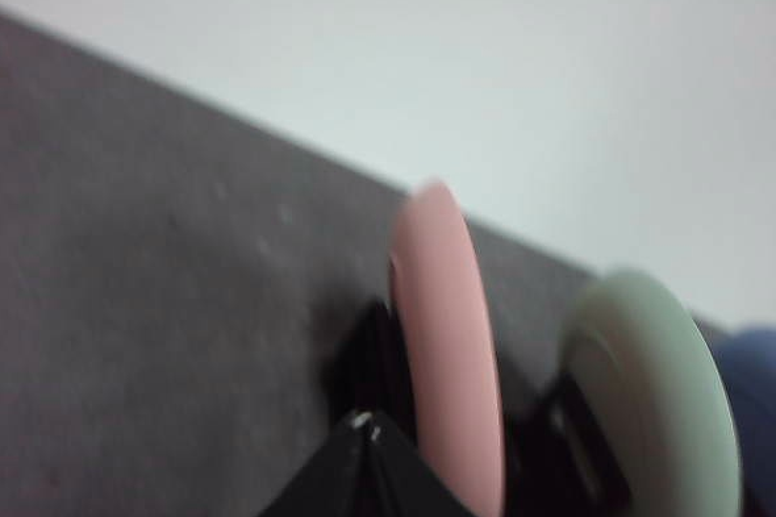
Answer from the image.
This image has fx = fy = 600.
1. In this wrist-cam shot, is the pink plate @ (x=450, y=369) on the left or the right side of the fingers?
(a) left
(b) right
(b)
2. In this wrist-cam shot, is the green plate @ (x=658, y=433) on the left or the right side of the fingers?
(a) right
(b) left
(a)
3. how far is the green plate @ (x=658, y=433) off the gripper line vertically in the hand cam
(a) 4.4 inches up
(b) 4.4 inches down
(b)
4. How far to go forward till I'm level with the green plate @ (x=658, y=433)?
(a) 3.0 inches
(b) 14.2 inches
(c) 1.4 inches
(d) 6.5 inches
(d)
